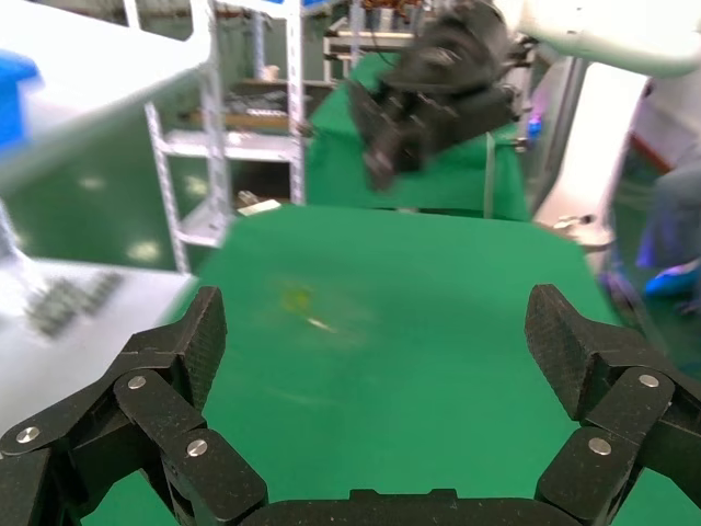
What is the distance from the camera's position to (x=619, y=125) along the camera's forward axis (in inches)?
53.40

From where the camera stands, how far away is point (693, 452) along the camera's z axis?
97 mm

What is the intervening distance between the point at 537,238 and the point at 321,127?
2.187 ft

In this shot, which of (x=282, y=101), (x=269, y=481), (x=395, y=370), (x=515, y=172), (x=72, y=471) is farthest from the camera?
(x=282, y=101)

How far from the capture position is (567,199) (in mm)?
1509

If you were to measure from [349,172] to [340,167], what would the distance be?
30 mm

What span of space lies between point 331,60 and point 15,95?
6.466 feet

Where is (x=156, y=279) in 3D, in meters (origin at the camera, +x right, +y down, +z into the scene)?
(-0.325, 0.029, 0.787)

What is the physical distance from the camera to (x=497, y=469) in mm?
429

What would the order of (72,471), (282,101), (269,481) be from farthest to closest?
(282,101), (269,481), (72,471)

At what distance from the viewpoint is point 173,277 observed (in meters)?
0.80

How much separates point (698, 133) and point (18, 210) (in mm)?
3430

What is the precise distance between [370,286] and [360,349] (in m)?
0.12

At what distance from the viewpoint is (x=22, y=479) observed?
0.08 m

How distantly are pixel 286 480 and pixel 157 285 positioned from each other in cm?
47.7

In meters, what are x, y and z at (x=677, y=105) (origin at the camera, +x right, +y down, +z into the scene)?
(1.829, -0.880, 2.693)

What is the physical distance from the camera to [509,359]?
0.55m

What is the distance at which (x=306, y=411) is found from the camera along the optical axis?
1.546 ft

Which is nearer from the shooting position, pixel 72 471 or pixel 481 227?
pixel 72 471

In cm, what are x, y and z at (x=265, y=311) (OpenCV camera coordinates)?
(-10.7, 6.2, 59.7)

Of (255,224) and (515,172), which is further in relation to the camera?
(515,172)

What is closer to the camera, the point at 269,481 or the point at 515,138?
the point at 269,481

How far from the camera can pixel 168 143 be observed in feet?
4.25
